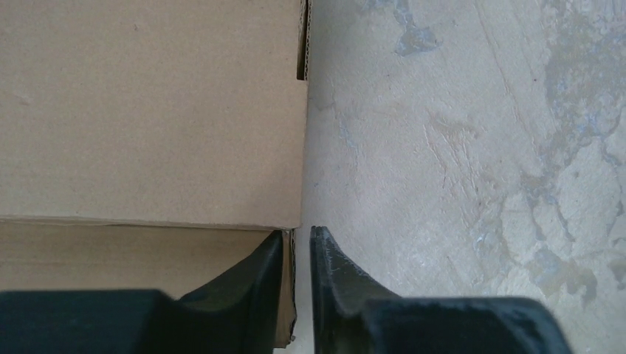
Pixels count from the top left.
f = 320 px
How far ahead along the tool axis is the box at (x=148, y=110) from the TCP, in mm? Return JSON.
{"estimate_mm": 25}

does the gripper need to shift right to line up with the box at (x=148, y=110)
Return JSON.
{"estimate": false}

